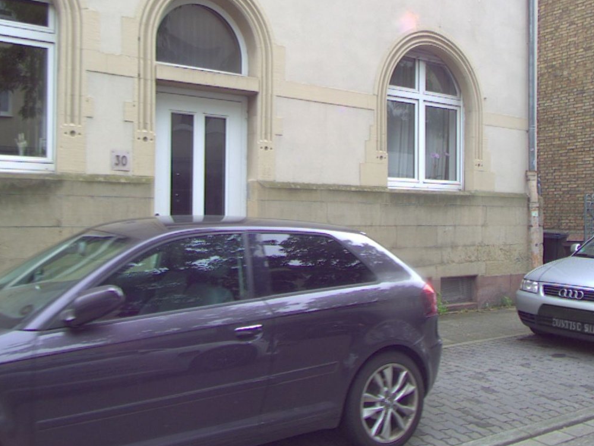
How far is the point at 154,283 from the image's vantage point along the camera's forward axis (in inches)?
167

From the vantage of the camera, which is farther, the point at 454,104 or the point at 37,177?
the point at 454,104

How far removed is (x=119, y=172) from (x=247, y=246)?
9.67 ft

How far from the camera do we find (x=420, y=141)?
9144 millimetres

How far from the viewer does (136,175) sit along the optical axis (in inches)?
236

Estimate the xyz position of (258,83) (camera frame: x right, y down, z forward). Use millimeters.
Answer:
(-462, -1598, 6923)

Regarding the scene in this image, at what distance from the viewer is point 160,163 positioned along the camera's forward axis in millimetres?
6485

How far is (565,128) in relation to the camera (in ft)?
50.7

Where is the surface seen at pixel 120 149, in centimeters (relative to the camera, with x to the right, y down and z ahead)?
(-183, -73, 590)

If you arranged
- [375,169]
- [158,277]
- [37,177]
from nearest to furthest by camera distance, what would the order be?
[158,277]
[37,177]
[375,169]

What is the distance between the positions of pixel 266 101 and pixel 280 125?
0.34m

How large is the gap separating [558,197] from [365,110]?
31.7 ft

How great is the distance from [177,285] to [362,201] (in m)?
4.28

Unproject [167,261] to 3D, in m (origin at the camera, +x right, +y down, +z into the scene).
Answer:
(-0.94, 0.26, 4.15)

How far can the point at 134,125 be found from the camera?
6.02 meters

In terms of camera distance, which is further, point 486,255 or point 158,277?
point 486,255

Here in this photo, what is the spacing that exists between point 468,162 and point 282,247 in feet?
17.6

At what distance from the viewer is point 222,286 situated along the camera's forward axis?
4813mm

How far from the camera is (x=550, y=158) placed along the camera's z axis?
15776mm

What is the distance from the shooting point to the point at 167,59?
6.23 meters

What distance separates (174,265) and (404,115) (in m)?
5.98

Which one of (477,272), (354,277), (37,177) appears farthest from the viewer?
(477,272)

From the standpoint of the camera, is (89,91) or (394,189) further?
(394,189)
